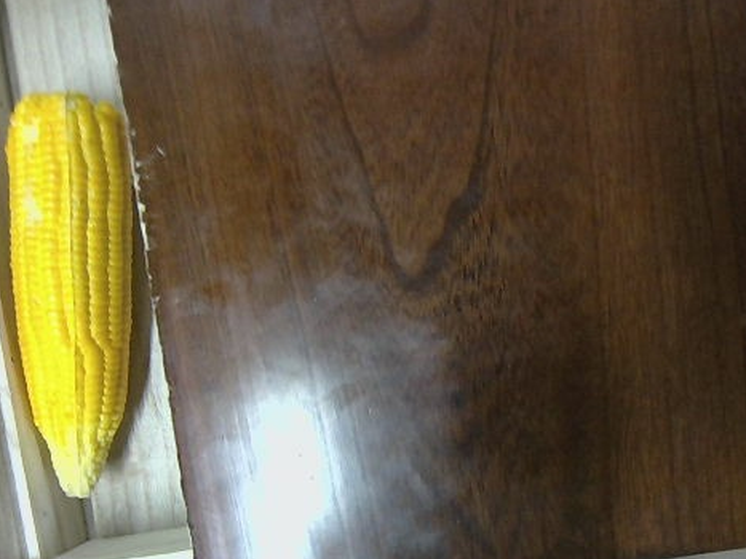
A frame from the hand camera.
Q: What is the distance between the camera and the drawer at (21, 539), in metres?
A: 0.343 metres
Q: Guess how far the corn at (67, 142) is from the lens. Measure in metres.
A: 0.332 metres
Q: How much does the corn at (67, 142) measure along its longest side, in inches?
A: 7.3 inches
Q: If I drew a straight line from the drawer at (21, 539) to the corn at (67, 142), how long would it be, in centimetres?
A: 18.3 centimetres
